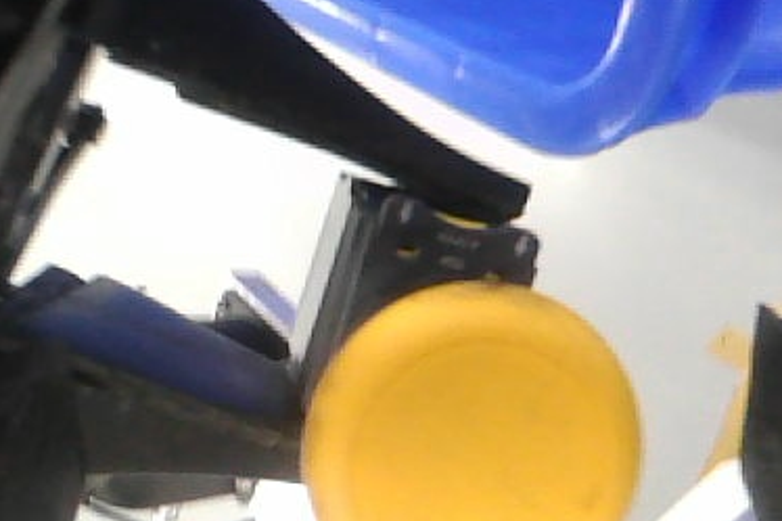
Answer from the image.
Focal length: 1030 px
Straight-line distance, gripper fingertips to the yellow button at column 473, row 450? roughly 9mm
